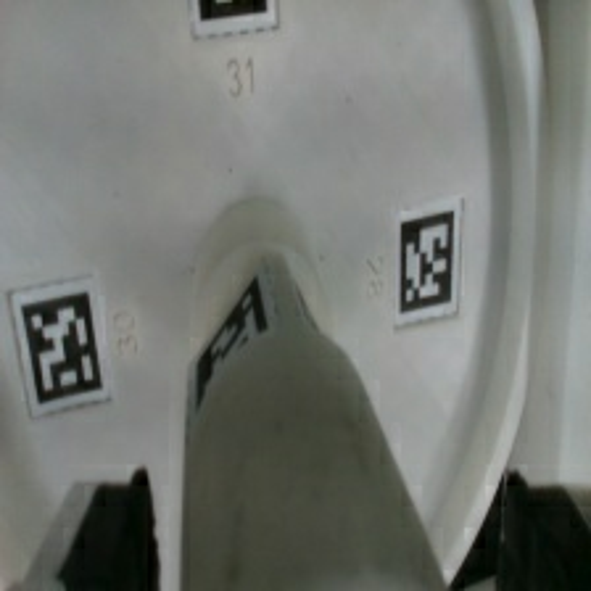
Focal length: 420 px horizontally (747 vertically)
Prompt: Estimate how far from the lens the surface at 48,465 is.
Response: approx. 14.3 cm

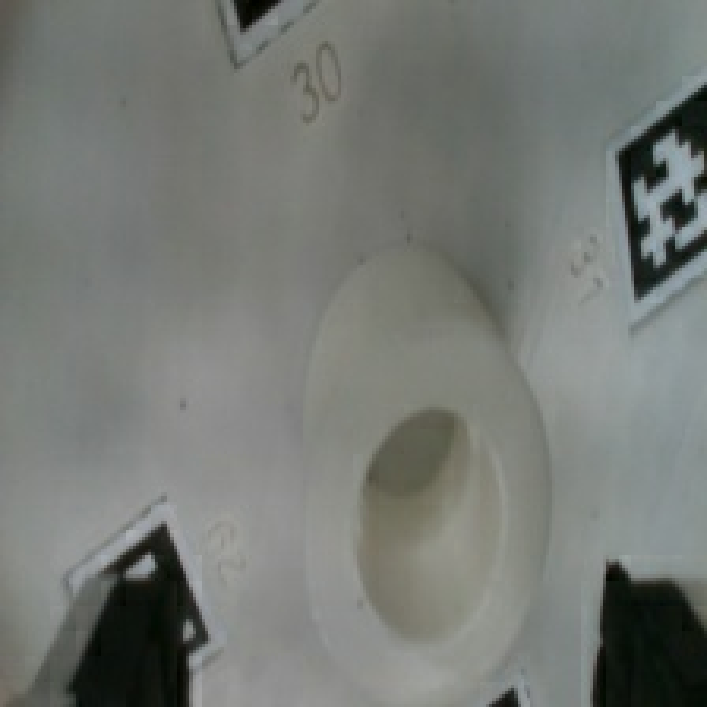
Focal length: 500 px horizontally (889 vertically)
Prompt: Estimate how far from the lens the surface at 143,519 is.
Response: approx. 10.8 cm

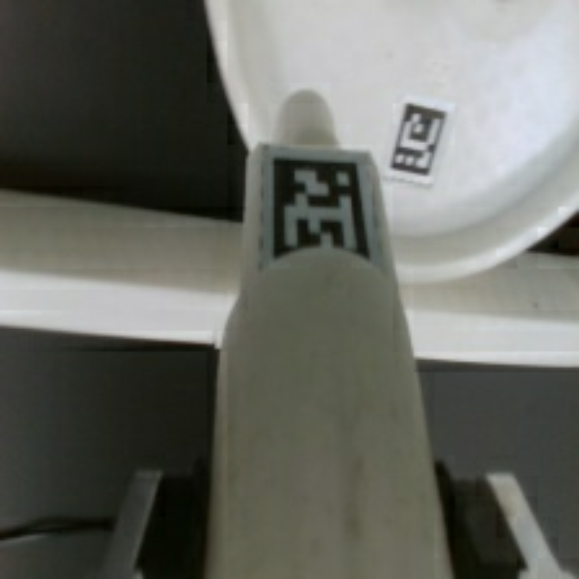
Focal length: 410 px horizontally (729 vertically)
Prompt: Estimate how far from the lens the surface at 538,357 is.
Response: approx. 22.1 cm

